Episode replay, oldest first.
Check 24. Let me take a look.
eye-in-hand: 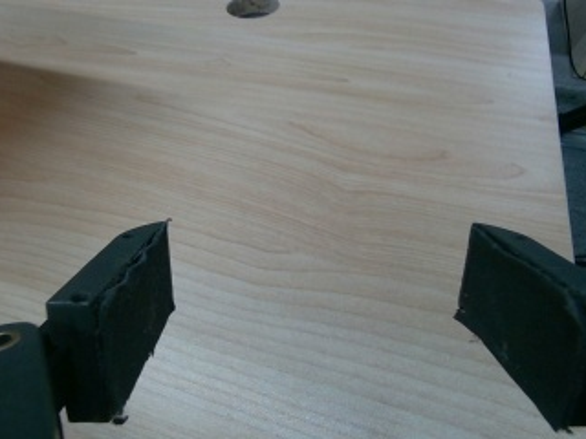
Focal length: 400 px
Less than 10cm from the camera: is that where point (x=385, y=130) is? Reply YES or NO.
NO.
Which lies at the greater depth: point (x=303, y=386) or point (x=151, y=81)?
Point (x=151, y=81).
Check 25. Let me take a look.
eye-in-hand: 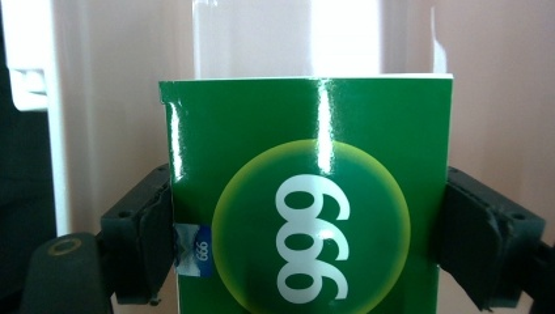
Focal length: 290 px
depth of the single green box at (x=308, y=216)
About 7.2cm.
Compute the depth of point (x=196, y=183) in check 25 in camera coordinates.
About 7.4cm.
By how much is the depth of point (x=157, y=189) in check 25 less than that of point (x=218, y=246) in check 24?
13.1cm.
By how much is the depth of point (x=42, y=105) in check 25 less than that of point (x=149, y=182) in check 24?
15.1cm.
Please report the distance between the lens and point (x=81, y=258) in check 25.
About 5.5cm.
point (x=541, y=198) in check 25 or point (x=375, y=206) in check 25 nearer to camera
Point (x=375, y=206) in check 25.
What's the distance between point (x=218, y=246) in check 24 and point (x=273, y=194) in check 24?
About 4.4cm.
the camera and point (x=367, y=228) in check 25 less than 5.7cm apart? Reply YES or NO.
NO.
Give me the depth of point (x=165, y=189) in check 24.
About 23.0cm.
